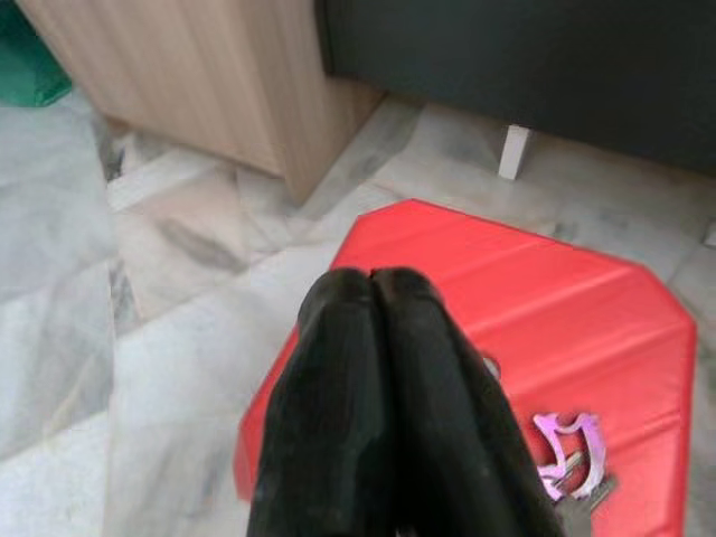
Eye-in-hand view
**Give me the depth of the red stool at (x=582, y=324). [cm] Just the number.**
31.9

**Which is farther from the spot the photo was taken from, the spot at (x=636, y=474) or the spot at (x=188, y=517)?**
spot at (x=188, y=517)

**What distance is the spot at (x=321, y=242) from the camera at (cm)? Just the number.**
92.0

**So how far is the spot at (x=636, y=474) from the red stool at (x=582, y=324) (cm)? Just the number.**
9.8

**Am I right that the spot at (x=185, y=397) is closer to the camera than the spot at (x=666, y=216), or not?**
yes

